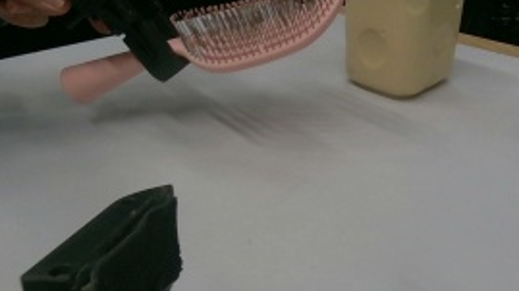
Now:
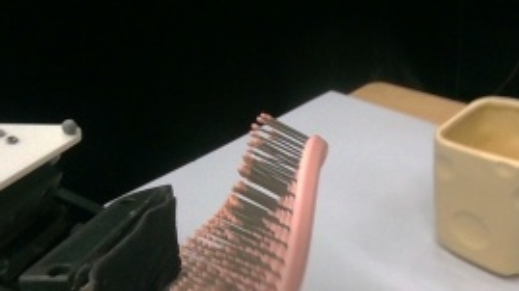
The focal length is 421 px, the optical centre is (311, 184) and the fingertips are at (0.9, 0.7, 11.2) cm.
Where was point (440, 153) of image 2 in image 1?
out of view
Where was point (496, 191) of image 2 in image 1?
out of view
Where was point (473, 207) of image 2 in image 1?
[374, 21]
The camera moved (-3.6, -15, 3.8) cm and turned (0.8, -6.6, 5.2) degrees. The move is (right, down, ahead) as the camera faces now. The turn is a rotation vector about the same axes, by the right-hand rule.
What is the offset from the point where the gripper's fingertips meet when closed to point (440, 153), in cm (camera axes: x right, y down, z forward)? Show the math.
Match in image 1: out of view, so can't triangulate
Depth ≈ 29.8 cm
Right of the camera = (x - centre x) · depth / focal length = (440 - 311) · 29.8 / 421 = 9.1 cm
Down from the camera = (y - centre y) · depth / focal length = (153 - 184) · 29.8 / 421 = -2.2 cm
Offset = (right, down, depth) - fingertips = (9.1, -2.2, 29.8) - (0.9, 0.7, 11.2) = (8.2, -2.9, 18.6) cm
Is that point where the fingertips would close? no
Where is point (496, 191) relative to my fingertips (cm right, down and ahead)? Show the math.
Match in image 1: out of view, so can't triangulate
Depth ≈ 27.6 cm
Right of the camera = (x - centre x) · depth / focal length = (496 - 311) · 27.6 / 421 = 12.1 cm
Down from the camera = (y - centre y) · depth / focal length = (191 - 184) · 27.6 / 421 = 0.5 cm
Offset = (right, down, depth) - fingertips = (12.1, 0.5, 27.6) - (0.9, 0.7, 11.2) = (11.2, -0.2, 16.4) cm
Is that point where the fingertips would close? no
